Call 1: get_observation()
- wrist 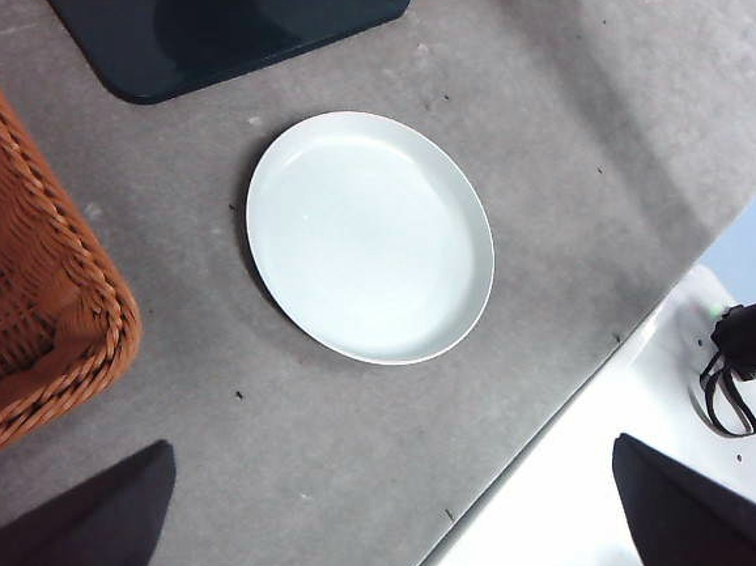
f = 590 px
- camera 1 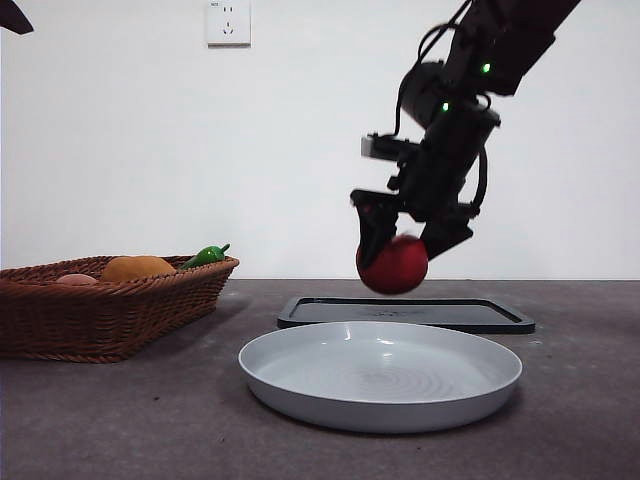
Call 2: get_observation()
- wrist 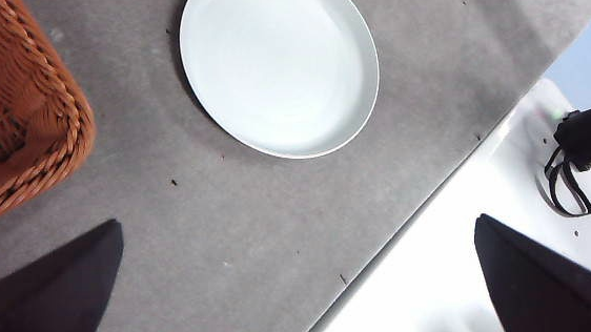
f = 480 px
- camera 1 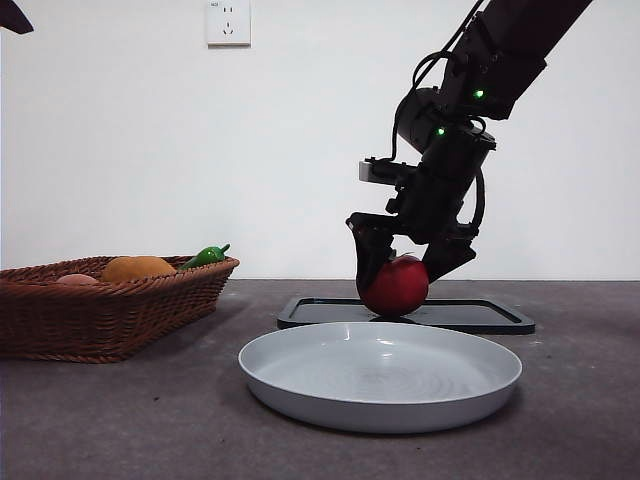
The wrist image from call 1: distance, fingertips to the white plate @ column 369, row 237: 31.0 centimetres
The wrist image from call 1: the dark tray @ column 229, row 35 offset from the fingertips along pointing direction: 35.0 centimetres
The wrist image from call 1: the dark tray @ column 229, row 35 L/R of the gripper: Left
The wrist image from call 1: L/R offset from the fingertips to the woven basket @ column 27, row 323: Left 19.3 centimetres
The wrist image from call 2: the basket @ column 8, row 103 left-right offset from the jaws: Left 18.9 centimetres
